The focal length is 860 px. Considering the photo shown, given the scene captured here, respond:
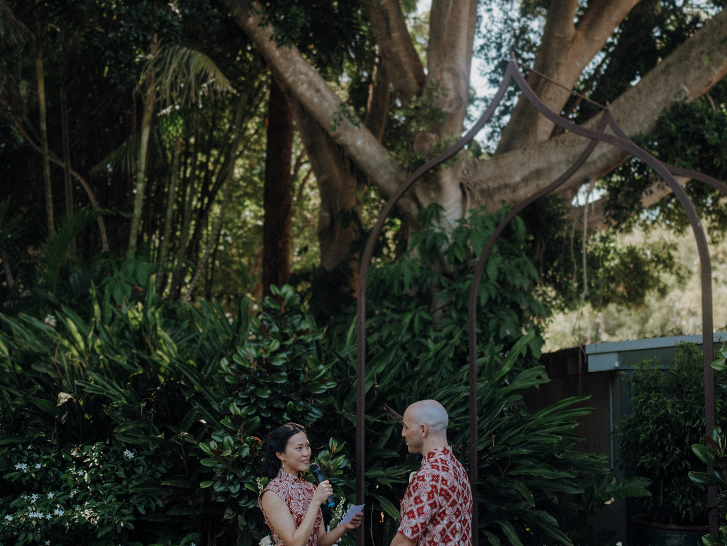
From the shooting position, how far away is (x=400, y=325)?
8.59 meters

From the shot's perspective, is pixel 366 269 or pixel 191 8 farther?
pixel 191 8

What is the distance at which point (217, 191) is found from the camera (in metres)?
12.4

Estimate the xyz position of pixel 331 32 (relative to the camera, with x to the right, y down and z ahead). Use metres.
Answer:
(-0.37, -2.82, 10.12)

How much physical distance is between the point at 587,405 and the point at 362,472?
4619 millimetres

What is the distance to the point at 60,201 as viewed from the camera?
40.0 feet

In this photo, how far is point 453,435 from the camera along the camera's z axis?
6581 millimetres

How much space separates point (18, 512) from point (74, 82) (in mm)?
7263

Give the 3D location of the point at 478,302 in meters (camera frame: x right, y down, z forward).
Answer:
(1.12, 0.29, 8.46)

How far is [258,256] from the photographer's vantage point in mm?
17928

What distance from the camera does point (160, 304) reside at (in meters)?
8.28

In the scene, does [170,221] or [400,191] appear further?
[170,221]

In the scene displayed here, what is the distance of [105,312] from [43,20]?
4.13m

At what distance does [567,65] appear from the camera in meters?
9.80

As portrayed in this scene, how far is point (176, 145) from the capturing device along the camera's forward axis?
10.3 metres

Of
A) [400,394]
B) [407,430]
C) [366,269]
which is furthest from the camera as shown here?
[400,394]

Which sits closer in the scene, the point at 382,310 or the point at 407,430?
the point at 407,430

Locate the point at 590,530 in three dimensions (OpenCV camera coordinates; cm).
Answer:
(179, 203, 688)

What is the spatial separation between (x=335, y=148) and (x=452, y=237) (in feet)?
9.78

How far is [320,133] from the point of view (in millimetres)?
10859

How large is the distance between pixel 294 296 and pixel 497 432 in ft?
7.41

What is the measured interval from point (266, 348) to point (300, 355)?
0.92ft

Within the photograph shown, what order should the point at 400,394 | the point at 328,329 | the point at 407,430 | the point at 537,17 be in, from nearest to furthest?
the point at 407,430 → the point at 400,394 → the point at 328,329 → the point at 537,17
